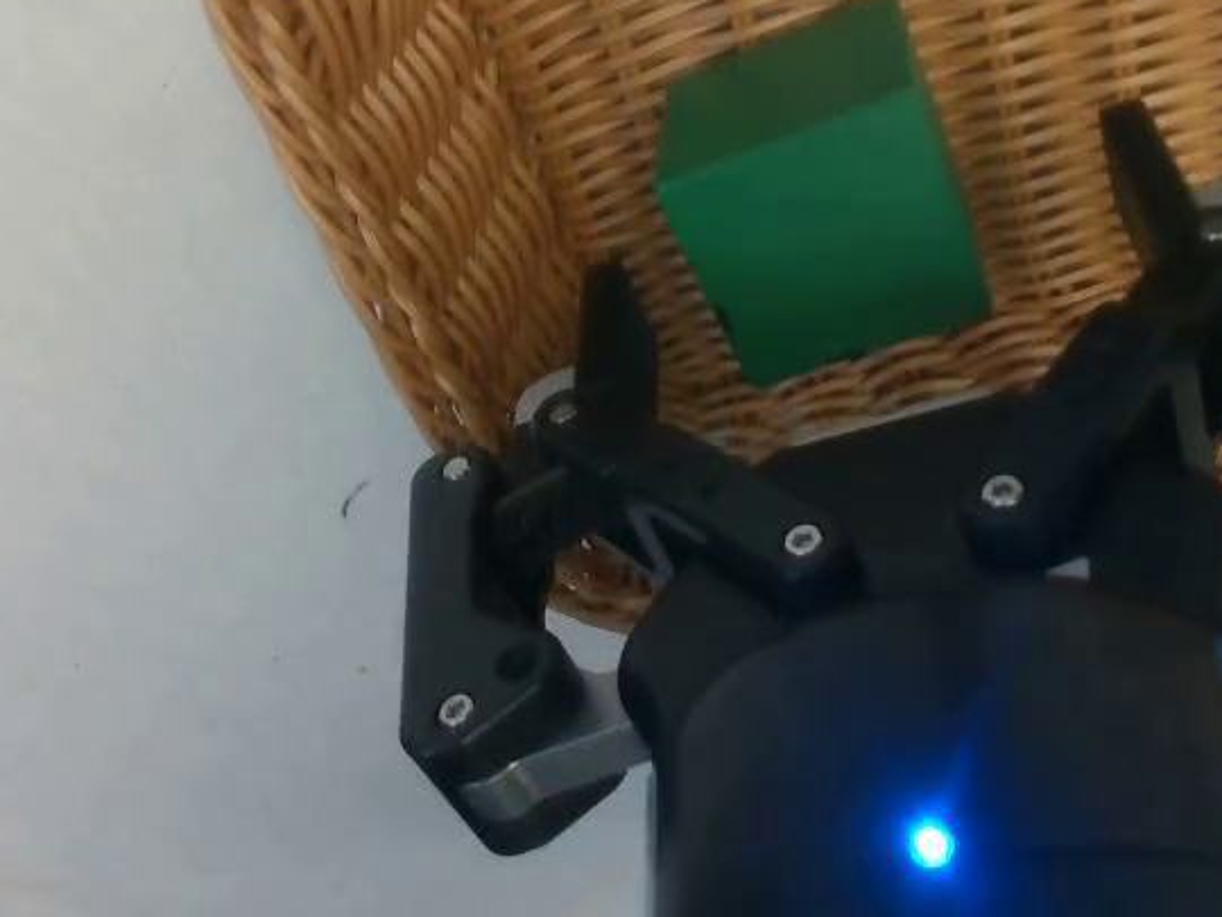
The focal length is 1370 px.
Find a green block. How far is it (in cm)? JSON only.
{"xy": [822, 193], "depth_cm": 24.8}
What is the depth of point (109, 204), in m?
0.330
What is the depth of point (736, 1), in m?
0.282
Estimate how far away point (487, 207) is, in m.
0.293
